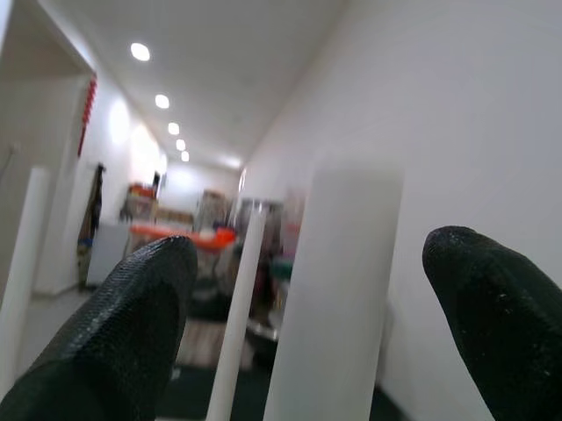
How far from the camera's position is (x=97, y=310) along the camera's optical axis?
6.2 centimetres

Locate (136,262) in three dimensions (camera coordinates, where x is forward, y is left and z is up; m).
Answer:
(0.074, 0.031, -0.012)

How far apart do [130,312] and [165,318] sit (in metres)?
0.011

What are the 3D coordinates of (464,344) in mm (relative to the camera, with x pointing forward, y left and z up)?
(81, -41, -31)

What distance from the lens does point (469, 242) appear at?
83 millimetres

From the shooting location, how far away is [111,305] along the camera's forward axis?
63 mm

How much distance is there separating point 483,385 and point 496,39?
3.124 ft

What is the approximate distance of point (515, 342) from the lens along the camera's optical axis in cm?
6.5

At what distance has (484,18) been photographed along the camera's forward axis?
840 millimetres

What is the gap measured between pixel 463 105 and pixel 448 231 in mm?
873

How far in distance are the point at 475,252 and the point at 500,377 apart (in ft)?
0.081

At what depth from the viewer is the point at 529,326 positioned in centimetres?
6.2

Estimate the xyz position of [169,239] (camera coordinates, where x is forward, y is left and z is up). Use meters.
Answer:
(0.087, 0.028, -0.008)

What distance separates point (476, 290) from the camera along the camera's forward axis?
75 mm

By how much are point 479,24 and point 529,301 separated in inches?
39.18

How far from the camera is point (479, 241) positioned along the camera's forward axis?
0.270 feet

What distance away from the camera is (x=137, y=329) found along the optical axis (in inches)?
2.57
